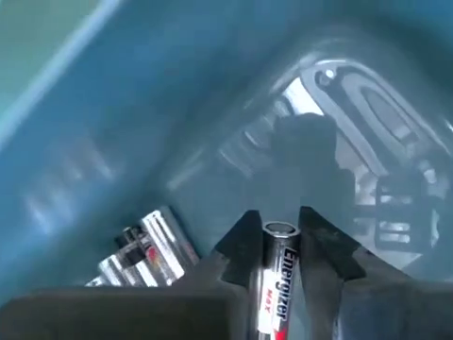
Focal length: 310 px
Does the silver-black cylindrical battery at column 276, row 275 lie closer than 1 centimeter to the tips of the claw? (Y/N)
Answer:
N
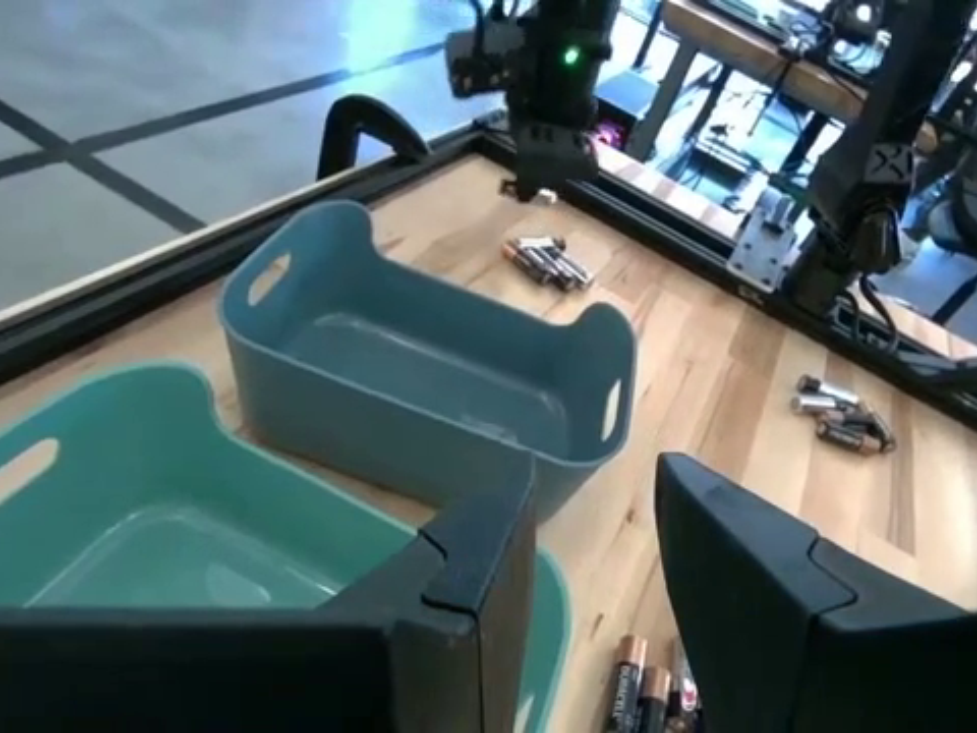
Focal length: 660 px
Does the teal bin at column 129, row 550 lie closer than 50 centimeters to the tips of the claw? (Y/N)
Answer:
Y
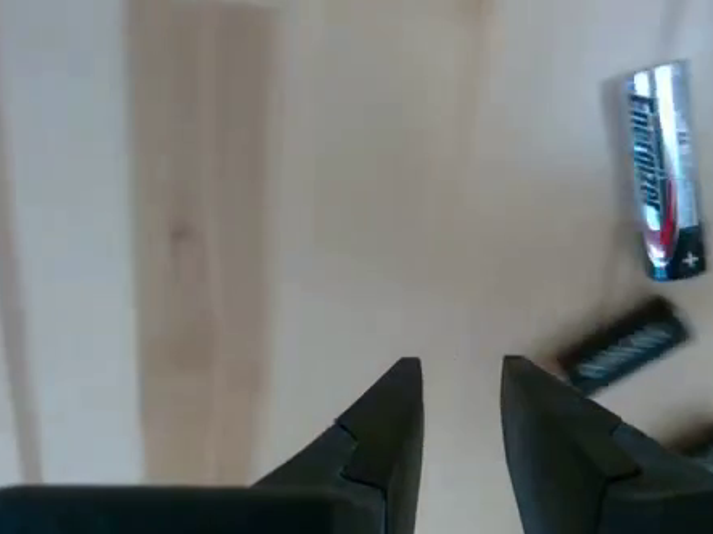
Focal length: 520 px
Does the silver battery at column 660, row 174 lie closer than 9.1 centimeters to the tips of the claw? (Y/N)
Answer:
Y
